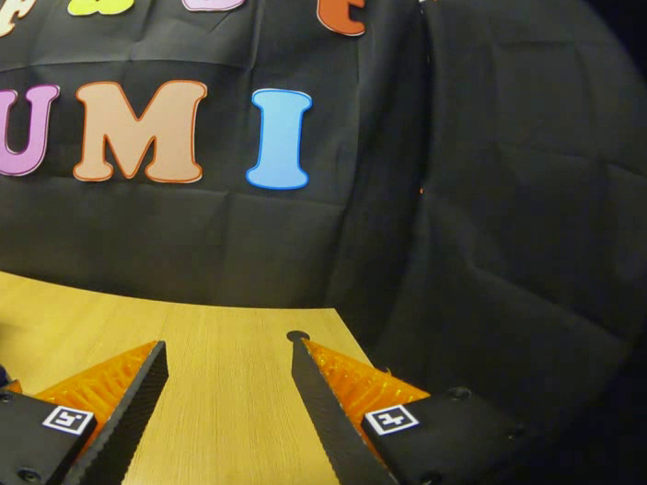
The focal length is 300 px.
<question>I want to know how far point [466, 286] is from the camera.</question>
<answer>Roughly 804 millimeters.</answer>
<question>I want to know how far point [301, 289] is from the camera.</question>
<answer>Roughly 898 millimeters.</answer>
<question>I want to know how far point [52, 196] is from the camera.</question>
<answer>Roughly 578 millimeters.</answer>
<question>I want to know how far point [208, 138] is from the camera.</question>
<answer>Roughly 699 millimeters.</answer>
<question>I want to know how far point [137, 95] is from the camera.</question>
<answer>Roughly 601 millimeters.</answer>
<question>I want to know how far point [444, 316] is from the camera.</question>
<answer>Roughly 854 millimeters.</answer>
<question>Depth of point [213, 459] from the viewer?</question>
<answer>Roughly 308 millimeters.</answer>
<question>Please determine how far apart point [301, 289] and point [213, 459] are.</question>
<answer>Roughly 627 millimeters.</answer>
